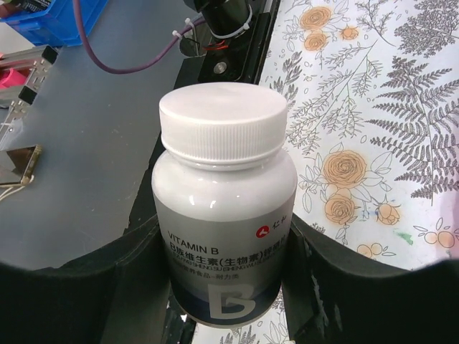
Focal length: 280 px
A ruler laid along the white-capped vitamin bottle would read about 9.0 centimeters.
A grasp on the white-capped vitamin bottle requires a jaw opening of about 4.5 centimeters.
